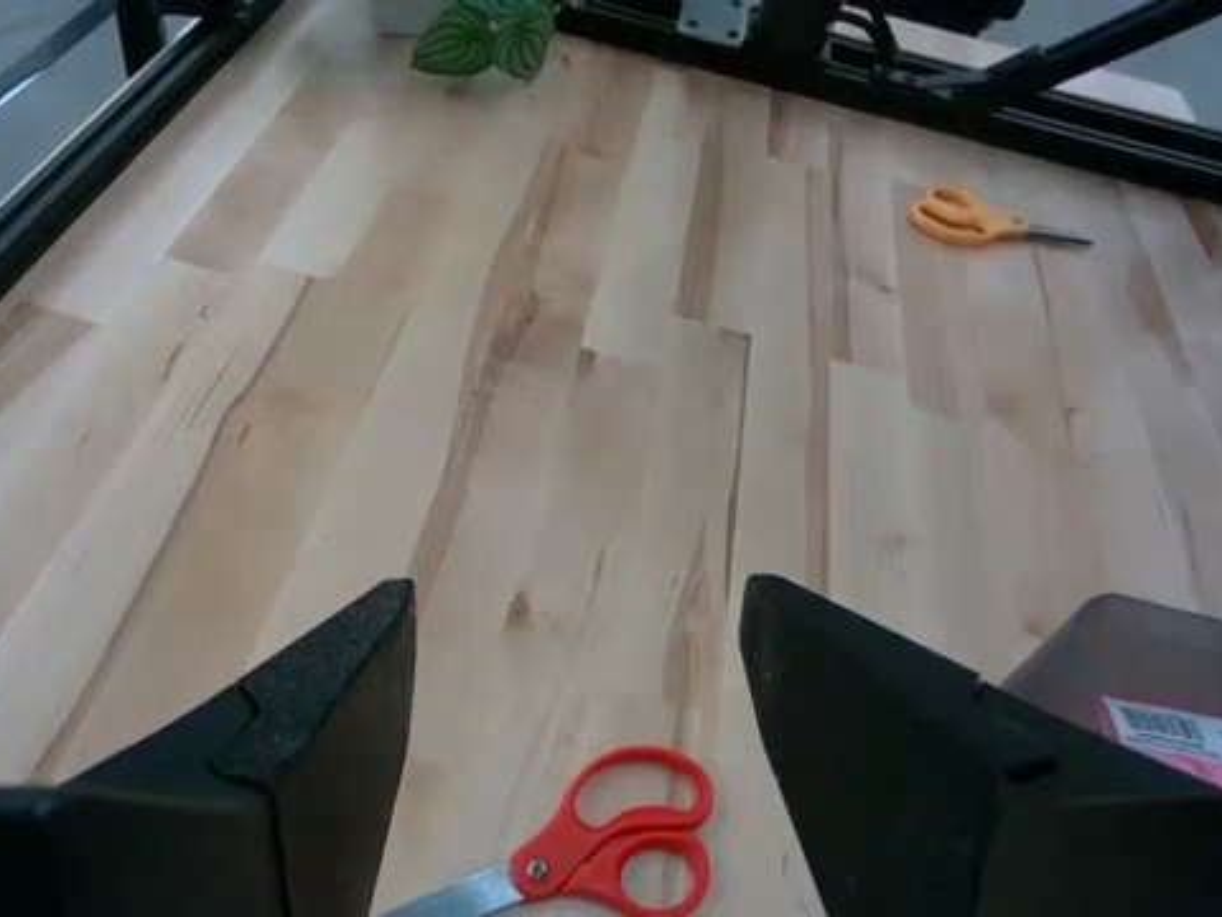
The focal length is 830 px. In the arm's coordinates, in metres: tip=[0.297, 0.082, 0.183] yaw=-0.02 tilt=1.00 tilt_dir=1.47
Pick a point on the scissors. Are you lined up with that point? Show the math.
Scissors: pixel (576, 854)
Where the gripper would land if it went straight down: (464, 890)
Offset right in the picture: about 0.038 m
Offset up in the picture: about 0.012 m
Picture right, in the arm's axes = (cos(yaw), sin(yaw)) = (cos(-0.02), sin(-0.02)) = (1.000, -0.020)
Picture up, in the arm's axes = (-sin(yaw), cos(yaw)) = (0.020, 1.000)
Move = offset right * picture right + offset up * picture up = 0.038 * (1.000, -0.020) + 0.012 * (0.020, 1.000) = (0.038, 0.011) m
New position = tip + move = (0.297, 0.082) + (0.038, 0.011) = (0.335, 0.093) m
Distance to move = sqrt(0.038^2 + 0.011^2) = 0.040 m
Lined up (within 0.02 m)? 0.040 >= 0.02, so no
